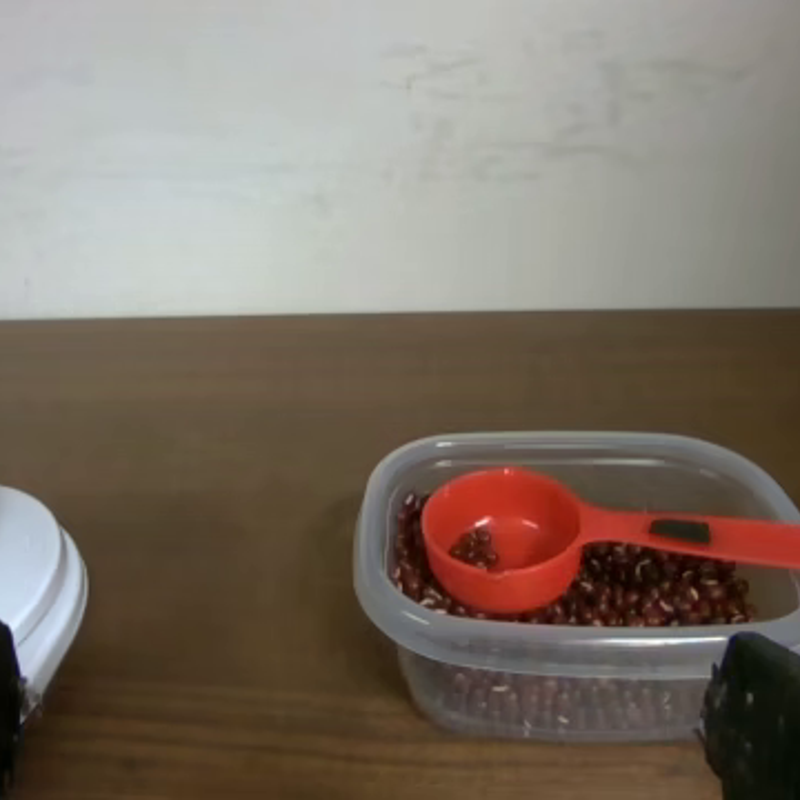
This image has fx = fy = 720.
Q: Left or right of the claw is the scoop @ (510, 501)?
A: It's right for the scoop @ (510, 501).
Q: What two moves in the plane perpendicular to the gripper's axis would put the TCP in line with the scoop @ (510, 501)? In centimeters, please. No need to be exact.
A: It's 5 cm to the right and 9 cm down.
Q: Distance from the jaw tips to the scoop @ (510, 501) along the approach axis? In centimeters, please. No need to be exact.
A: Around 18 cm to go.
